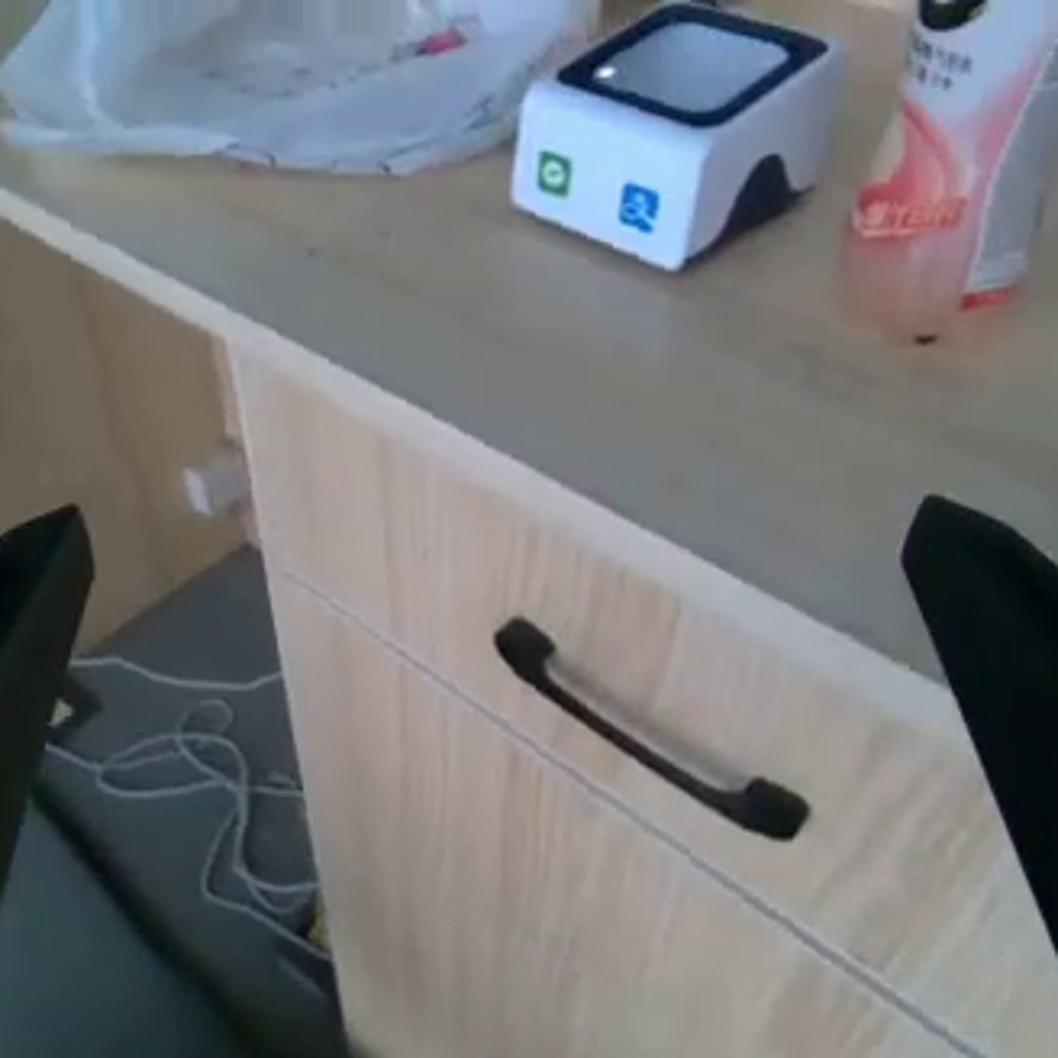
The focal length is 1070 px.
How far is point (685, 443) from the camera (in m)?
0.38
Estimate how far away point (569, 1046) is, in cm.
68.6
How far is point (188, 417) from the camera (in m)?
1.44
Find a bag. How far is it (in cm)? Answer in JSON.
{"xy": [214, 85], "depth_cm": 60.8}
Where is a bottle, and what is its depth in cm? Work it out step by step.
Position in the image: (1001, 59)
Opposite edges: (892, 120), (1045, 181)
Apparent span = √((1045 - 892)² + (181 - 120)²) = 165 px
Actual span ≈ 5.4 cm
Depth = focal length · actual span / apparent span = 1070 · 5.4 / 165 = 35.0 cm
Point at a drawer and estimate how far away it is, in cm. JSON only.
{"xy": [566, 978], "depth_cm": 61.9}
